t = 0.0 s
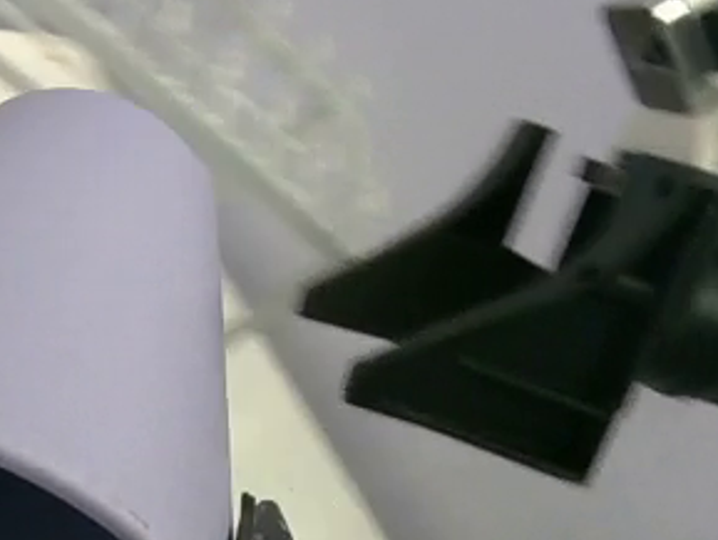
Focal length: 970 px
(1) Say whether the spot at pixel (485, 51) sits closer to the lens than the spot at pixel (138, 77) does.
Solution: no
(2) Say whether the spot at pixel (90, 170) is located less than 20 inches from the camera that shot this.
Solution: yes
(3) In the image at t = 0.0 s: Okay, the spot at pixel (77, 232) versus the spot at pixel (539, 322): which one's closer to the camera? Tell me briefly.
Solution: The spot at pixel (77, 232), I think.
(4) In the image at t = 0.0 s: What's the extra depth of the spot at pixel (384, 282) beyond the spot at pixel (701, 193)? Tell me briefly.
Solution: About 3.6 inches.
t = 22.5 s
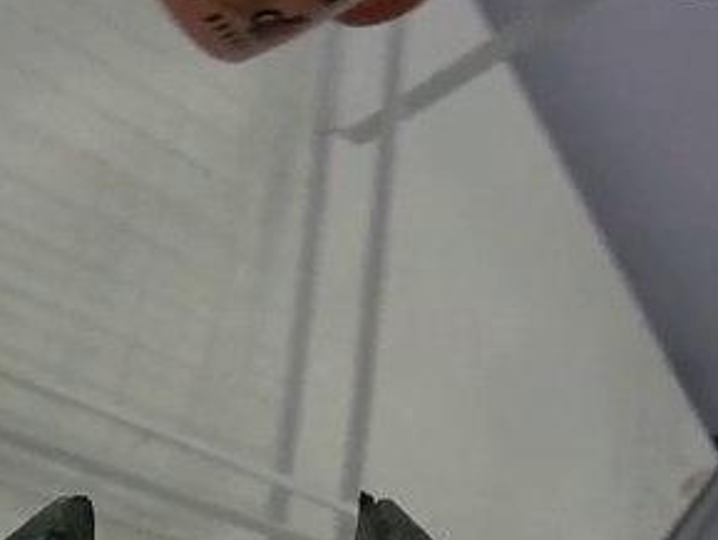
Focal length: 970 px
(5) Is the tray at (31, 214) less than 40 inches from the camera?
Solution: yes
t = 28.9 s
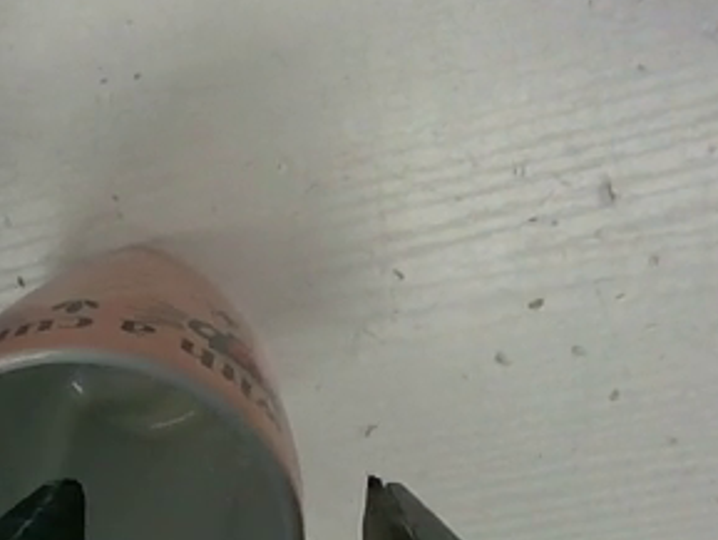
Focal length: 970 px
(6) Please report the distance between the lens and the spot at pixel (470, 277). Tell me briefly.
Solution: Around 9.0 inches.
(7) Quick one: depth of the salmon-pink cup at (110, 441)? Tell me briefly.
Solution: Close to 8.5 inches.
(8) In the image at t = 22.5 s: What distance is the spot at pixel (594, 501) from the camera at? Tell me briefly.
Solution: 26.8 inches, roughly.
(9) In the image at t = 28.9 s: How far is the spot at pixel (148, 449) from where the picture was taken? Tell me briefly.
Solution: I'd estimate 8.5 inches.
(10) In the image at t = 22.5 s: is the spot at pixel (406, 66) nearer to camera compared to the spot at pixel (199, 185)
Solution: no
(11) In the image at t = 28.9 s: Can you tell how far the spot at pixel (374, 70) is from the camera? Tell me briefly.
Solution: That's 8.4 inches.
